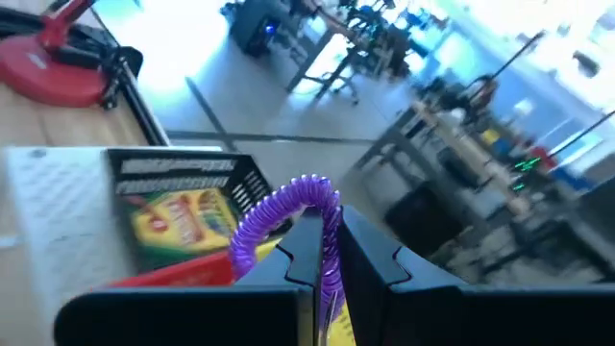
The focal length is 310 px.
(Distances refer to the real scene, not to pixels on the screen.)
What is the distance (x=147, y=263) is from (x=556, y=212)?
306.2cm

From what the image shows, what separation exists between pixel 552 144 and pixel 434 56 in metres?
1.696

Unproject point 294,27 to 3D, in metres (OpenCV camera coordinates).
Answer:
(-0.116, -1.482, 3.205)

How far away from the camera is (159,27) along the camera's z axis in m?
2.617

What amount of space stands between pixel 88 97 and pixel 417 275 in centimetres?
59.2

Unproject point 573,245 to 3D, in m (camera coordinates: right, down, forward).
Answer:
(2.071, 0.572, 2.397)

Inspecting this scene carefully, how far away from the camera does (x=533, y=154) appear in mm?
2873

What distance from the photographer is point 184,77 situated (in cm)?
231.5

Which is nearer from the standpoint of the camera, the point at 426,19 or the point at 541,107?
the point at 541,107

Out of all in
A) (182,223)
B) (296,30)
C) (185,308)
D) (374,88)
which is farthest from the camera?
(374,88)

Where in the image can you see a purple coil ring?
(281, 205)

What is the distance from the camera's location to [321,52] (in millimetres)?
3301

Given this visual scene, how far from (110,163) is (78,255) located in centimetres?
7.2

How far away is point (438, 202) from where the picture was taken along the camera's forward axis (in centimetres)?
231.7

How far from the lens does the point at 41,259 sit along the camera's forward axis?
21.5 cm

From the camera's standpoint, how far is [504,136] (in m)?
2.907

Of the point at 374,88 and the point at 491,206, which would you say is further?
the point at 374,88

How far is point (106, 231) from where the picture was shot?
25.4 cm
